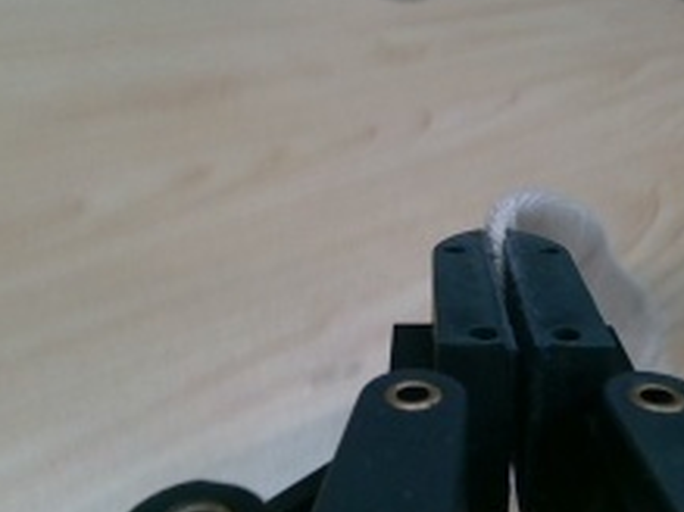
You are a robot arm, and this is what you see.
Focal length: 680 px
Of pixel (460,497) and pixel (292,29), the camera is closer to pixel (460,497).
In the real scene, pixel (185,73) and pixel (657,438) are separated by 322 mm, point to point.
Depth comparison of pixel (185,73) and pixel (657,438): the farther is pixel (185,73).
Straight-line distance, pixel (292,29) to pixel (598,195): 201 mm.
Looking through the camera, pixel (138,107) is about 319 mm away.
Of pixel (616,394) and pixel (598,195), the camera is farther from pixel (598,195).
